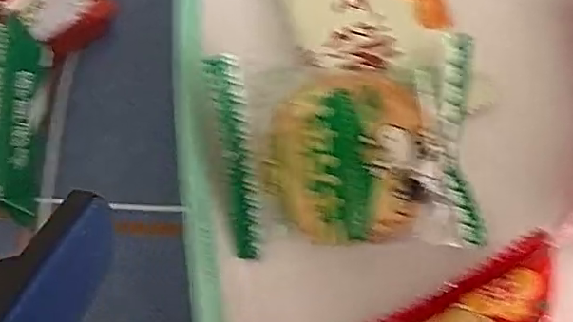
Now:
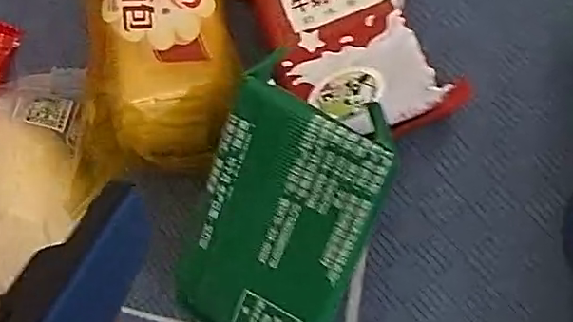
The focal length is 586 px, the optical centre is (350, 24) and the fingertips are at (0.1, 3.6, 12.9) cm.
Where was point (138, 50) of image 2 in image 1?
out of view
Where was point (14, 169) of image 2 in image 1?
out of view
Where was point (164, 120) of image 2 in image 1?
out of view
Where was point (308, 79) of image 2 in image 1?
[8, 9]
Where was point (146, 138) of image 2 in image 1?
out of view
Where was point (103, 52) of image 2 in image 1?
out of view
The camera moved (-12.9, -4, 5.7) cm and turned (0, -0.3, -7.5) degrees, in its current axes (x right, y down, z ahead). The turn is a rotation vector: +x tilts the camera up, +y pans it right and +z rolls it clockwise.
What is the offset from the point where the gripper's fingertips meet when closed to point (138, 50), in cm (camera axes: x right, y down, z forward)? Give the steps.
Same point in image 1: out of view, so can't triangulate
Depth ~ 14.5 cm
Right of the camera ~ -5.5 cm
Down from the camera ~ 0.7 cm
From the fingertips = (right, down, depth) - fingertips = (-5.5, 0.7, 14.5) - (0.1, 3.6, 12.9) = (-5.6, -2.9, 1.6) cm
If I closed now, would that point be between the fingertips? no
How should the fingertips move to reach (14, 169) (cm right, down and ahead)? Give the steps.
Same point in image 1: out of view, so can't triangulate
Depth ~ 14.5 cm
Right of the camera ~ -9.7 cm
Down from the camera ~ 4.2 cm
From the fingertips = (right, down, depth) - fingertips = (-9.7, 4.2, 14.5) - (0.1, 3.6, 12.9) = (-9.8, 0.6, 1.6) cm
If I closed now, would that point be between the fingertips? no
